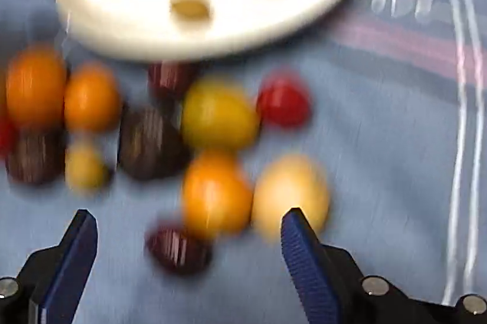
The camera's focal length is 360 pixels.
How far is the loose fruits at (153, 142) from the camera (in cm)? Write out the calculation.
True size ≈ 4.1 cm
Endpoints: (153, 103), (153, 180)
Size in pixels = 180 - 103 = 77 px
Distance from the camera = focal length * true size / size in pixels = 360 * 4.1 / 77 = 19.2 cm
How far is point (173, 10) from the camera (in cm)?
24.1
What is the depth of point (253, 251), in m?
0.172
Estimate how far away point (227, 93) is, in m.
0.188
